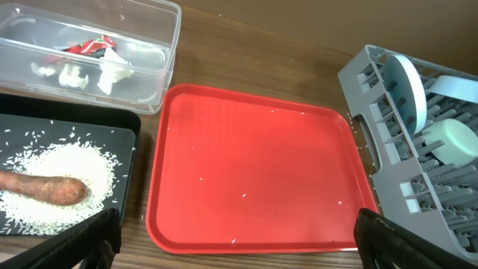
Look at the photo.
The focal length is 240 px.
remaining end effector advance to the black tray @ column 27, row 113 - 26.5 cm
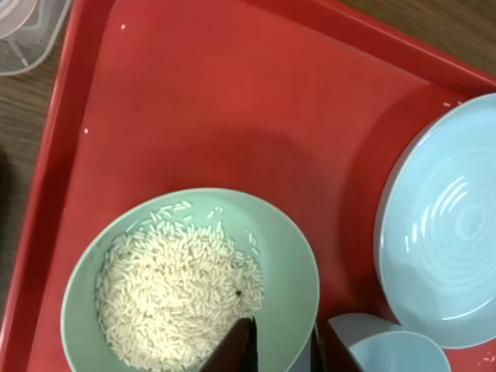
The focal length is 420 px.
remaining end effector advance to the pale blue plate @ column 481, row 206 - 20.3 cm
